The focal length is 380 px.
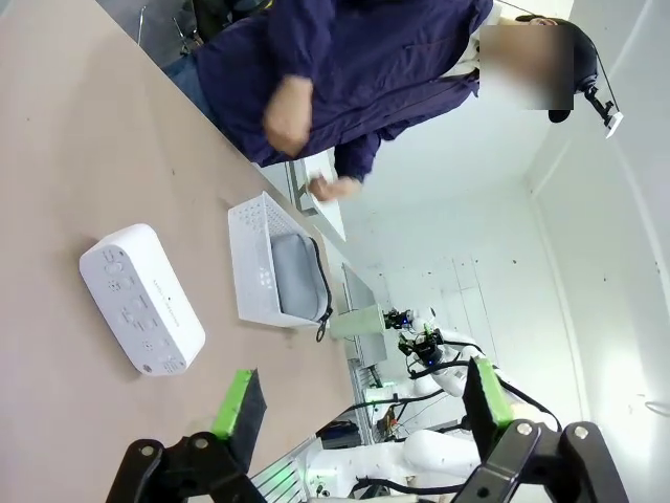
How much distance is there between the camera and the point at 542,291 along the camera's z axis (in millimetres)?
2749

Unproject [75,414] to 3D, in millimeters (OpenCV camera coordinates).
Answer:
(-211, 128, 240)

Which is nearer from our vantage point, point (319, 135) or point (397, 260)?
point (319, 135)

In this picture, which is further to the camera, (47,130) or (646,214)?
(646,214)

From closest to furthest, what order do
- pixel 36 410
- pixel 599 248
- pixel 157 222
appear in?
pixel 36 410 → pixel 157 222 → pixel 599 248

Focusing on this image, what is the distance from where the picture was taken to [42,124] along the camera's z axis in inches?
10.33

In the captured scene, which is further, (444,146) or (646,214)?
(444,146)

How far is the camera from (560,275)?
2.76 metres

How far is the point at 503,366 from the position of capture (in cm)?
270.6

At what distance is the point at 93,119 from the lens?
33.8 cm

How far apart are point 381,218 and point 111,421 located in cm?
303.8

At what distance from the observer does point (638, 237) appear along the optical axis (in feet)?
5.85

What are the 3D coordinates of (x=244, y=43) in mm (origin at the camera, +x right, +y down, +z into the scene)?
(-173, -409, 636)

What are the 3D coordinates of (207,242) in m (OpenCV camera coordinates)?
(-0.190, -0.022, 0.546)

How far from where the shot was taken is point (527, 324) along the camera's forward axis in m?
2.73

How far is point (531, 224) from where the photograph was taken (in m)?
2.89

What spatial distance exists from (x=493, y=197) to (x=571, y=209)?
721 millimetres

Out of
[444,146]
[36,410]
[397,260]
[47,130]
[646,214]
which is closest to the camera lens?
[36,410]

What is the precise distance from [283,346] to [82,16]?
65.5cm

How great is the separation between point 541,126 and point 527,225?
2.764ft

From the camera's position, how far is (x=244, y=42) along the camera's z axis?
2.087ft

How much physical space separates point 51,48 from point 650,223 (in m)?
2.52

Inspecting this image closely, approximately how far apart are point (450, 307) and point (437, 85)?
2447mm
